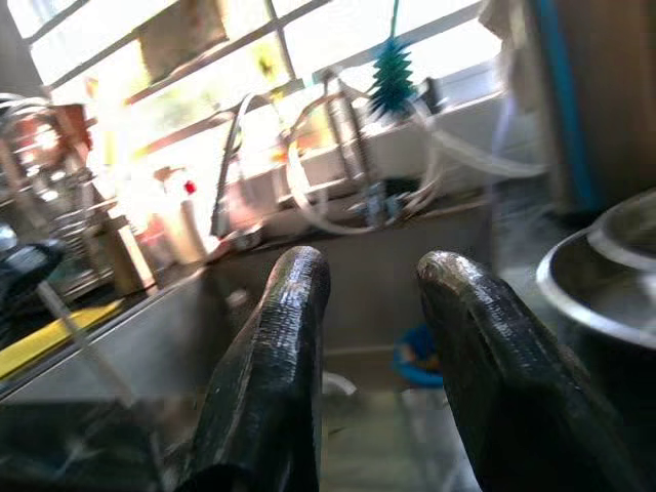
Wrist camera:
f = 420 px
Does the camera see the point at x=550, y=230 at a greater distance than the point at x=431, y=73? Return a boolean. False
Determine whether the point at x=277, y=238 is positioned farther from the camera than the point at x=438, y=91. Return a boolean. True
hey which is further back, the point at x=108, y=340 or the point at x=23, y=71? The point at x=23, y=71.
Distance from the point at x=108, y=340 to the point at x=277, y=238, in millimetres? ~332 millimetres.
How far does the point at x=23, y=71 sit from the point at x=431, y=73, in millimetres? ~929 millimetres.
